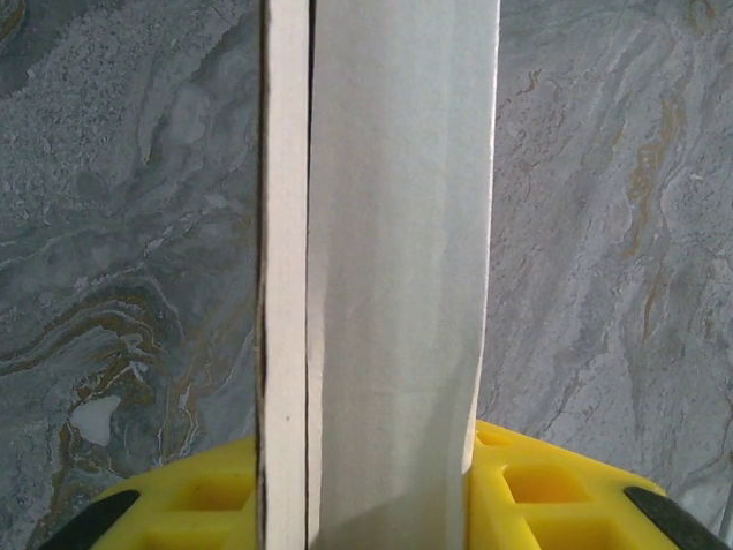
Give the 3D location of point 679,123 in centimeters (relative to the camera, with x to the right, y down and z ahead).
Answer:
(14.6, -7.0, 20.7)

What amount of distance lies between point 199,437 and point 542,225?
6.96 inches

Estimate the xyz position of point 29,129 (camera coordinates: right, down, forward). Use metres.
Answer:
(-0.138, -0.059, 0.184)

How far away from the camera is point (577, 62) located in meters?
0.203

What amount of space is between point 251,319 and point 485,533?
0.152 metres

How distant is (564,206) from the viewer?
0.204 m

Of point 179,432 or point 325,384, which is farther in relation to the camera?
point 179,432

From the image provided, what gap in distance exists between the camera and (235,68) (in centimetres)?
19.0

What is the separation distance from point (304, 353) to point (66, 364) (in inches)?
6.79

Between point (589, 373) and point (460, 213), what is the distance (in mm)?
176

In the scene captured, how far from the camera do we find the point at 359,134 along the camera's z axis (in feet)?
0.205

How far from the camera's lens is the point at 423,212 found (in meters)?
0.064

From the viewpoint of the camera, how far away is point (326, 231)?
0.063m

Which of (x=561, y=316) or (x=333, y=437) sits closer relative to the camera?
(x=333, y=437)

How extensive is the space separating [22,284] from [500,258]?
20.3 centimetres

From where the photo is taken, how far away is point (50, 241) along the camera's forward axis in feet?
0.610

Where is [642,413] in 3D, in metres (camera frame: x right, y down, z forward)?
(0.130, 0.065, 0.209)

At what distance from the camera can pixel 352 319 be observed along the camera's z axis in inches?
2.52

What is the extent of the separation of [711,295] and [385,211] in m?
0.219

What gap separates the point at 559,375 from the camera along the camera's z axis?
0.674ft

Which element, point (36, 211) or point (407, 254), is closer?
point (407, 254)
